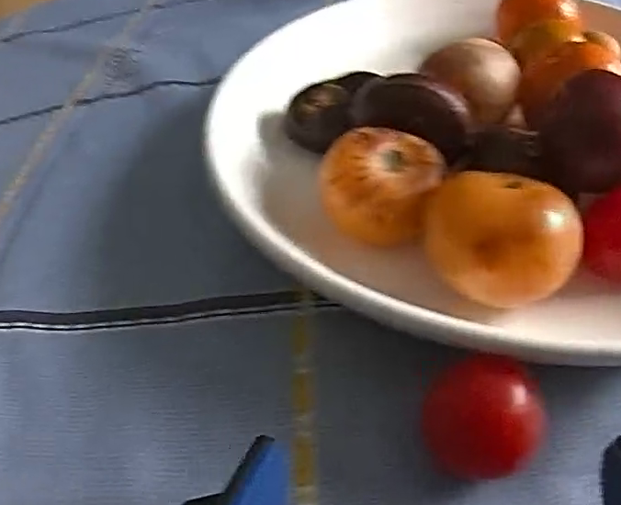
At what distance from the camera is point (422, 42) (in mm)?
286

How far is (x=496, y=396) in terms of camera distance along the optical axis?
119 millimetres

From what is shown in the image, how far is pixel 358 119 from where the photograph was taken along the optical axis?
191 millimetres

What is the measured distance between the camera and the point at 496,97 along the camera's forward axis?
0.642 ft

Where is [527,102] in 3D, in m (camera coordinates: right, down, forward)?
(0.081, -0.060, 0.202)

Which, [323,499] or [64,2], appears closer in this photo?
[323,499]

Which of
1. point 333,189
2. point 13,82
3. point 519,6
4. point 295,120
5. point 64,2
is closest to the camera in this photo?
point 333,189

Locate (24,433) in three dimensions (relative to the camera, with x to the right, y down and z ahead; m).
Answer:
(-0.098, 0.055, 0.164)

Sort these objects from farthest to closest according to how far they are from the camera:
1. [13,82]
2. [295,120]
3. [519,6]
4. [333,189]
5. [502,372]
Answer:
1. [13,82]
2. [519,6]
3. [295,120]
4. [333,189]
5. [502,372]

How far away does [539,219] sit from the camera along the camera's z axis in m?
0.138

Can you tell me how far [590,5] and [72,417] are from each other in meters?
0.319

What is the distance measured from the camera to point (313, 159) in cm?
22.5

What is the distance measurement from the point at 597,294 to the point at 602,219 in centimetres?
2.4

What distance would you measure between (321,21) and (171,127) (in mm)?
91

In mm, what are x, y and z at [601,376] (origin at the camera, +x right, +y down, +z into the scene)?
(85, 36, 148)

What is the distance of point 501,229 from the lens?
13.9 centimetres

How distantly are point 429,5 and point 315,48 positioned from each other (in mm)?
76

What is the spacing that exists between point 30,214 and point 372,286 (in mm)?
174

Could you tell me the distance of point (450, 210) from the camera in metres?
0.146

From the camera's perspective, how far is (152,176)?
24.9 cm

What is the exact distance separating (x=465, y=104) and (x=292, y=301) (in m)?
0.089

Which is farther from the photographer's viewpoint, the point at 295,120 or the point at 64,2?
the point at 64,2

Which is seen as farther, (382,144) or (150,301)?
(150,301)
